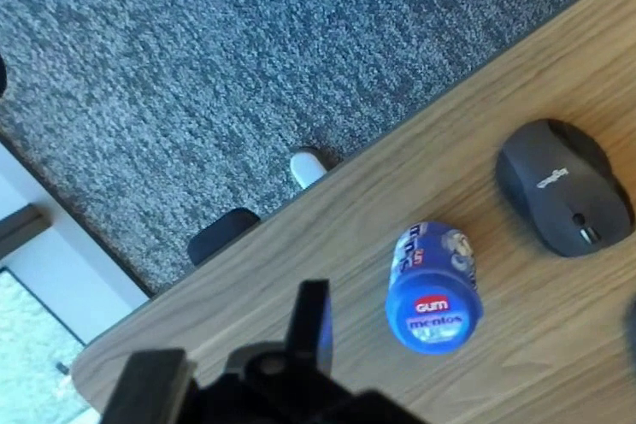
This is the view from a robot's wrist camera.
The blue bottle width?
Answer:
About 5.3 centimetres across.
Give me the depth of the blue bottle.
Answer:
I'd say 36.6 centimetres.
